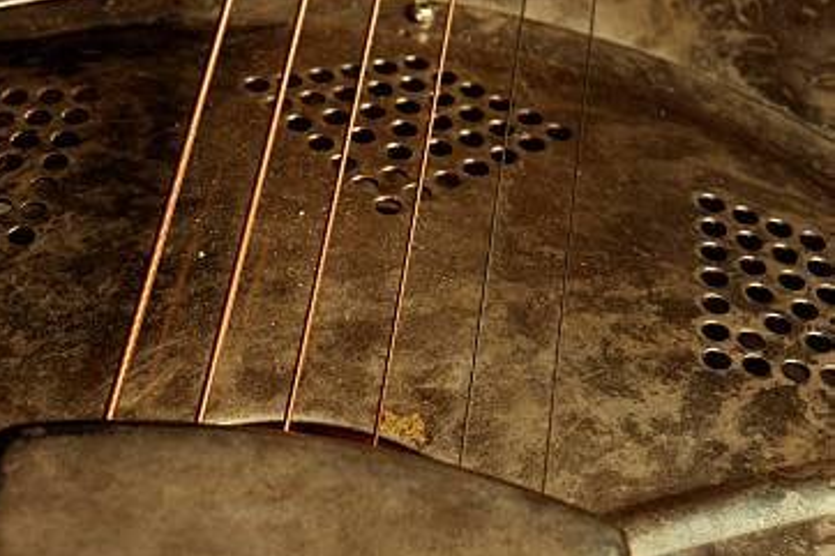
Checking: how far is the perforated sound hole at pixel (404, 125) from my camera right now?
A: 16 in
B: 8 in
=> A
How much does the perforated sound hole at pixel (404, 125) measure along its longest side?
A: 2 in
B: 4 in
C: 7 in
D: 1 in
=> A
